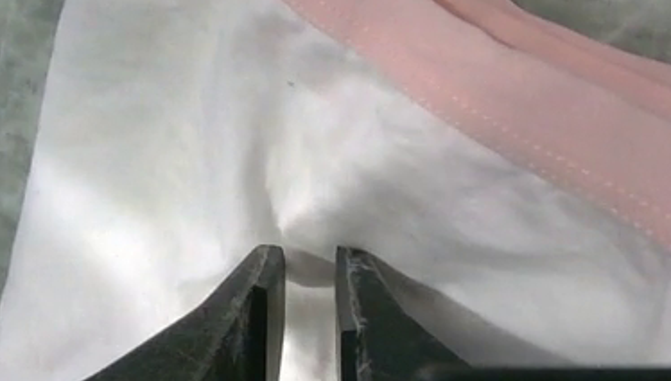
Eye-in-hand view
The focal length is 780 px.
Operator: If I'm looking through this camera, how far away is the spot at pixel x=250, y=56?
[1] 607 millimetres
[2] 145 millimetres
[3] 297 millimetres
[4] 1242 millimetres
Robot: [2] 145 millimetres
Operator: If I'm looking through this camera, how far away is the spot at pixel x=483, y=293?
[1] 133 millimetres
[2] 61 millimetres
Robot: [1] 133 millimetres
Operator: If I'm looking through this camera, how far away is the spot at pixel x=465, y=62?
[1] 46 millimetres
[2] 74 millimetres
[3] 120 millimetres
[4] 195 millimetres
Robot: [3] 120 millimetres
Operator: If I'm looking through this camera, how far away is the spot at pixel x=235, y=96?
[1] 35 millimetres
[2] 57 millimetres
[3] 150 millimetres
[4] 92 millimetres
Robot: [3] 150 millimetres
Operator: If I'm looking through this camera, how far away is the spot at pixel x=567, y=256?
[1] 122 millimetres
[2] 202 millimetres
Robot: [1] 122 millimetres
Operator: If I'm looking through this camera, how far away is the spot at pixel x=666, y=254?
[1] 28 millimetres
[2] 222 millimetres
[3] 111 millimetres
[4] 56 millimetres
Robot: [3] 111 millimetres
